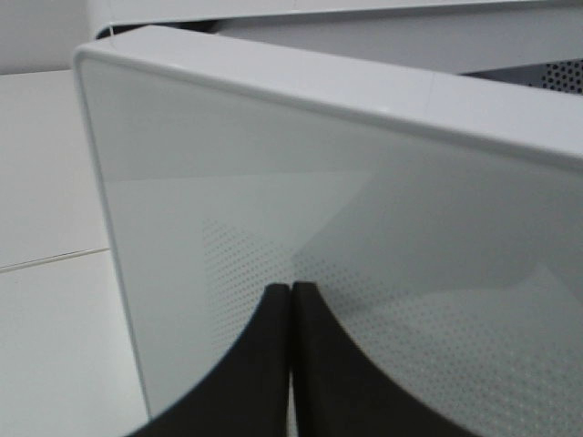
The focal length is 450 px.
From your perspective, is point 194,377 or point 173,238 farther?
point 194,377

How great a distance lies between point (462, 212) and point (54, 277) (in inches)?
16.53

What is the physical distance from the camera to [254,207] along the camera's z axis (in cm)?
12.8

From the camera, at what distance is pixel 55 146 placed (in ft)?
2.09

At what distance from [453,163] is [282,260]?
5.8cm

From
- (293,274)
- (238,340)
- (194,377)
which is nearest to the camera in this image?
(238,340)

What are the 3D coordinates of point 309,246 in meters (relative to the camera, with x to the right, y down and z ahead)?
(0.005, 0.013, 0.122)

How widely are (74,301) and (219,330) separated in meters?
0.29

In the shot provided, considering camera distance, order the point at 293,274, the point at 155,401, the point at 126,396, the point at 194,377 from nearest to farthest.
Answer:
1. the point at 293,274
2. the point at 194,377
3. the point at 155,401
4. the point at 126,396

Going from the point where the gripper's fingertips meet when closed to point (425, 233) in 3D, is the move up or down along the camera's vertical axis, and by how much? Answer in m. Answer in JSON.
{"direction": "up", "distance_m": 0.024}

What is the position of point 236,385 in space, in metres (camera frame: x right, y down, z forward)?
(-0.009, 0.030, 0.073)

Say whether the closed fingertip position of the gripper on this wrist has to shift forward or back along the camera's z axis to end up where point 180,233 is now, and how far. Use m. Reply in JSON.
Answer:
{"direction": "forward", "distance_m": 0.031}

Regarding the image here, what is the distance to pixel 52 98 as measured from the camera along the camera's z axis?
2.542ft

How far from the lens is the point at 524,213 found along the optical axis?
0.290ft

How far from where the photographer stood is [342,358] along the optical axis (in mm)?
81

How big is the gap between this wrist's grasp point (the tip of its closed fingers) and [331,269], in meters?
0.02

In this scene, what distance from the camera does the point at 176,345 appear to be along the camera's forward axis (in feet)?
0.61

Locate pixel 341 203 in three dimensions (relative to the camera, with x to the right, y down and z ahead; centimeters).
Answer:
(1.3, 0.1, 11.1)

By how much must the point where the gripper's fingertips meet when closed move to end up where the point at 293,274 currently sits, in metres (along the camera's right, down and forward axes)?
(0.001, -0.010, 0.009)

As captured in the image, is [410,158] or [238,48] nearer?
[410,158]

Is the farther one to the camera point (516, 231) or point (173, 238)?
point (173, 238)

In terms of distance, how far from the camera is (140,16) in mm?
155

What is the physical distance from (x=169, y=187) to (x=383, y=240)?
0.07 m

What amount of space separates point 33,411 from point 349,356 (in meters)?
0.32

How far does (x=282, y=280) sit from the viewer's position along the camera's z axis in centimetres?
13.3

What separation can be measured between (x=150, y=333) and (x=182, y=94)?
0.12 m

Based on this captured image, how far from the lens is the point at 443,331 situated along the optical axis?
4.33 inches
